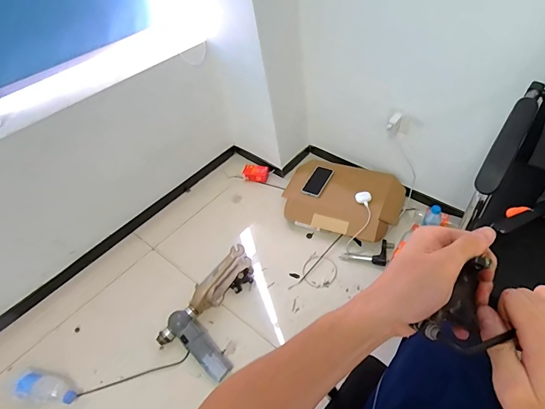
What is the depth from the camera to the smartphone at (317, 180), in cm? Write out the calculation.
Opposite edges: (326, 168), (308, 195)
Physical size across the view ≈ 13.1 cm
Size in pixels = √((326 - 308)² + (195 - 168)²) = 32 px
Focal length ≈ 350 px
Depth = focal length · physical size / size in pixels = 350 · 13.1 / 32 = 143.3 cm
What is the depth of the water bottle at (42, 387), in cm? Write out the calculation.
Opposite edges: (15, 382), (78, 396)
Physical size across the view ≈ 17.9 cm
Size in pixels = √((78 - 15)² + (396 - 382)²) = 65 px
Depth = focal length · physical size / size in pixels = 350 · 17.9 / 65 = 96.4 cm
